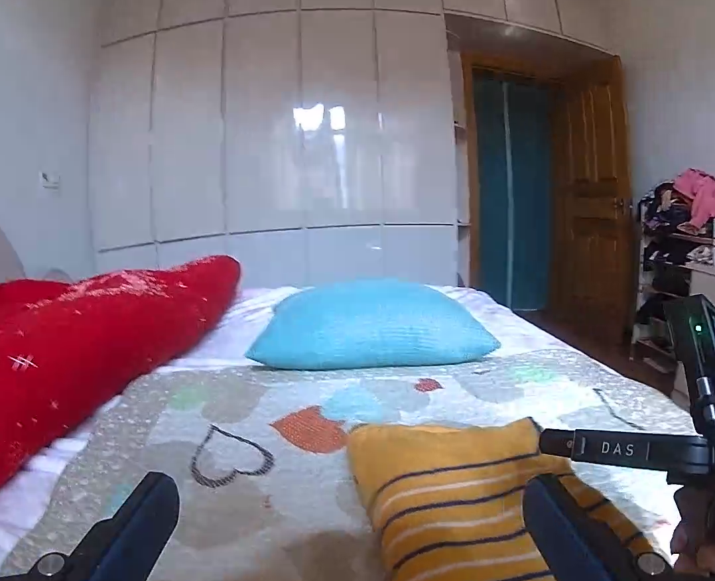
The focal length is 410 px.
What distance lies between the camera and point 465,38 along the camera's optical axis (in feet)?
7.835

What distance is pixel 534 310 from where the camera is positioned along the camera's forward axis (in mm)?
3267

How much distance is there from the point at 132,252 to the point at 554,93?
3.310 metres

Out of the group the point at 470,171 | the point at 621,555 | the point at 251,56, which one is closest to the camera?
the point at 621,555

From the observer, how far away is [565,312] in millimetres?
2920

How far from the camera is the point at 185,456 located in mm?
412

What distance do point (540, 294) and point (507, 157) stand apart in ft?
3.892

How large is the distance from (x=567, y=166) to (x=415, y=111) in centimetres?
148.1

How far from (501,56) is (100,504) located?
331.7cm

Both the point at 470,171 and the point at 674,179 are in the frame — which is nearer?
the point at 674,179

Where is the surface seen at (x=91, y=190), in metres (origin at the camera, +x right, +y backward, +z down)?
(-1.519, -1.957, -0.639)

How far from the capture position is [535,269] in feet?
10.618

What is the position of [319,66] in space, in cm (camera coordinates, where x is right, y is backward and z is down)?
(-20.0, -201.2, -124.8)

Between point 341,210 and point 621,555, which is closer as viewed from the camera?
point 621,555

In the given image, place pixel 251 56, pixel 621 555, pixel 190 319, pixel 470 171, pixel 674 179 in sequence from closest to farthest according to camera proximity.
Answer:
pixel 621 555 → pixel 190 319 → pixel 674 179 → pixel 251 56 → pixel 470 171

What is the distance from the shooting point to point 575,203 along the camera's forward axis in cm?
275.0

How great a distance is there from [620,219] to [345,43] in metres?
1.979

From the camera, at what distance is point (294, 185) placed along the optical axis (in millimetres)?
2103

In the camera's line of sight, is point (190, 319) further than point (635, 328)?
No

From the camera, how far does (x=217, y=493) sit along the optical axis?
350 mm

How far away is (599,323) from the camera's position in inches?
98.15

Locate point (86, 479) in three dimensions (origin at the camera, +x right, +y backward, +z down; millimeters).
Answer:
(-297, -336, 194)

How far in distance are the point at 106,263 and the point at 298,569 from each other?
2.312 meters
